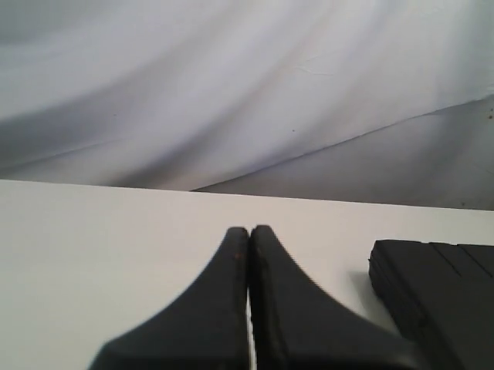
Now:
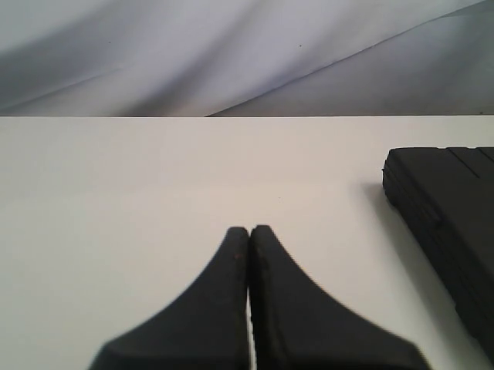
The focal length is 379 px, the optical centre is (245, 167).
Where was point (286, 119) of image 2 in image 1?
[277, 199]
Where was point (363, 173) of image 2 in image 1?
[351, 262]
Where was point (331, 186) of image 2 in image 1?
[319, 273]
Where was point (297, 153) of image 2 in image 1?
[287, 235]
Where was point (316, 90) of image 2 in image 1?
[307, 172]
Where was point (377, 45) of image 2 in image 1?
[365, 135]
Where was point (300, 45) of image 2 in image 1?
[293, 130]
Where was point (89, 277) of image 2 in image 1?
[68, 357]
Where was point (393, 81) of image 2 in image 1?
[379, 169]
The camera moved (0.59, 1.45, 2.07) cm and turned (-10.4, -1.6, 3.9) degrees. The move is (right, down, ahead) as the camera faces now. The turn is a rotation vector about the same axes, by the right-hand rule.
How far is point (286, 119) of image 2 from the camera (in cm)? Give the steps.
Match in image 1: (277, 199)
Lens distortion: small
Without the rotation = (277, 199) rotated by (10.4, 1.6, -3.9) degrees = (288, 127)
Disparity in y = 127 - 119 = 8 px, too small to triangulate
Estimated depth ~ 68.5 cm
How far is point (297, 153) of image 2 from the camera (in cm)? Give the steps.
Match in image 1: (287, 235)
Lens distortion: small
Without the rotation = (287, 235) rotated by (10.4, 1.6, -3.9) degrees = (299, 162)
Disparity in y = 162 - 153 = 9 px, too small to triangulate
Estimated depth ~ 57.2 cm
